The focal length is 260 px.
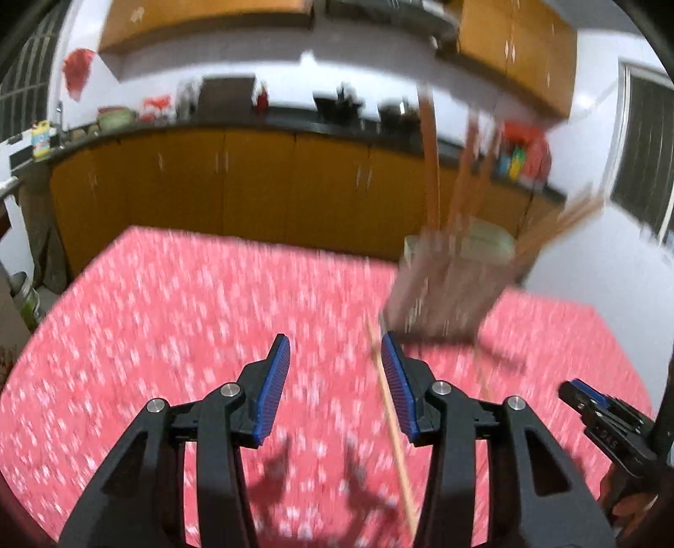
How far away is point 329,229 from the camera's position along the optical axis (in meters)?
1.453

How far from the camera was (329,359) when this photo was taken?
268 mm

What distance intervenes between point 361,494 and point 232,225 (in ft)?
4.818

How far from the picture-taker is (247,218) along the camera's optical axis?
138.2 centimetres

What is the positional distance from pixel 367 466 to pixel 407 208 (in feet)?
4.524

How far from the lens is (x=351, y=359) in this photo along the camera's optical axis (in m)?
0.273

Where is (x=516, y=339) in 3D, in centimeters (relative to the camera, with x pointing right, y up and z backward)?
(29.5, -10.8, -34.2)

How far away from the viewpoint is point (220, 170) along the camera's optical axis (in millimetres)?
1207

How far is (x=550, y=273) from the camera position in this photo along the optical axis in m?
1.491

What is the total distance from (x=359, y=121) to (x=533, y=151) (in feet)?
4.285

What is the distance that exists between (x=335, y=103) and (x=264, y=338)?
4.473ft

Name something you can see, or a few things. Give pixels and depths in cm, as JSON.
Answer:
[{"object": "dark tabletop", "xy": [295, 122], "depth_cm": 122.2}]

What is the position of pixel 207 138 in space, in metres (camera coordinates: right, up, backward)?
(-0.672, 0.701, -1.100)

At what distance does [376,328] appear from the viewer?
318 millimetres

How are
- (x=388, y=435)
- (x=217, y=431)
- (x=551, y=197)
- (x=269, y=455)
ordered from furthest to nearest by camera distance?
(x=551, y=197) → (x=388, y=435) → (x=269, y=455) → (x=217, y=431)

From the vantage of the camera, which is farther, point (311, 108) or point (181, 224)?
point (311, 108)

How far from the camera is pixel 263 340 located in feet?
0.885

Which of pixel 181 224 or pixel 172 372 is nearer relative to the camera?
pixel 172 372
